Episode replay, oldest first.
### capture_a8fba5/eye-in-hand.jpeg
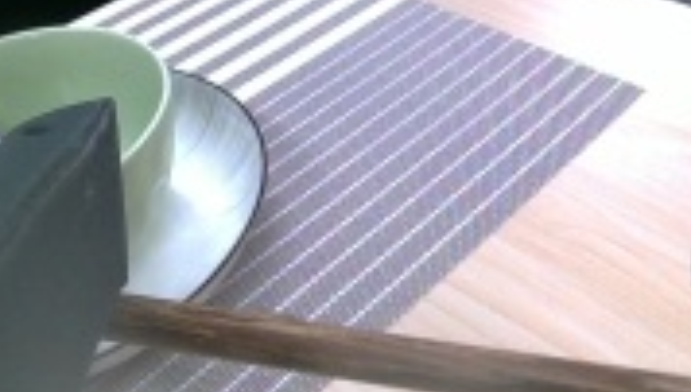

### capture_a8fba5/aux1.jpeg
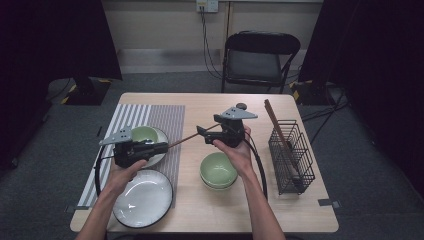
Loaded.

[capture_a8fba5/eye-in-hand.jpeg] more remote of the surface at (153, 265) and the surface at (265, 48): the surface at (265, 48)
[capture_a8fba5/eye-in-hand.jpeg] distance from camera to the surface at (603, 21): 18 in
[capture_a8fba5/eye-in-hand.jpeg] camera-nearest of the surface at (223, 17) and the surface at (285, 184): the surface at (285, 184)
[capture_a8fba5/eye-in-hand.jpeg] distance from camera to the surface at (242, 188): 14 in
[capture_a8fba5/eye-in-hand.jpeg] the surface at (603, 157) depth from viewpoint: 15 in
